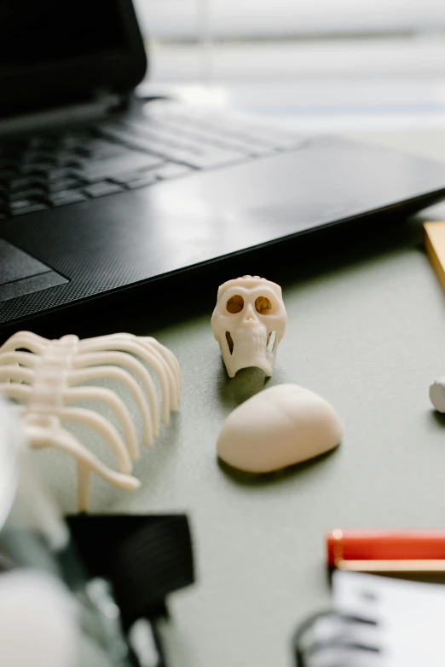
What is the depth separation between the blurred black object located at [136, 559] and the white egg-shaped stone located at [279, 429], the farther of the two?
Seen from the camera, the white egg-shaped stone located at [279, 429] lies further off than the blurred black object located at [136, 559] by about 2.2 in.
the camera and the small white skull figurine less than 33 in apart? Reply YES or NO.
YES
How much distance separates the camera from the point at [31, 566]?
Looking through the camera, the point at [31, 566] is about 11.7 in away.
